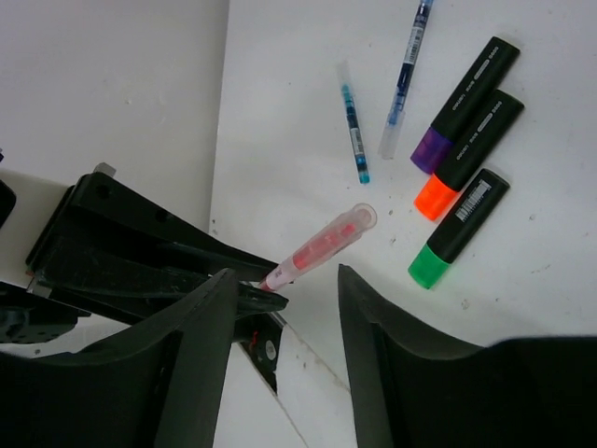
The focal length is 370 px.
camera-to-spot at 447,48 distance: 297 mm
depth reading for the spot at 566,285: 227 mm
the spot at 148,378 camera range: 64 mm
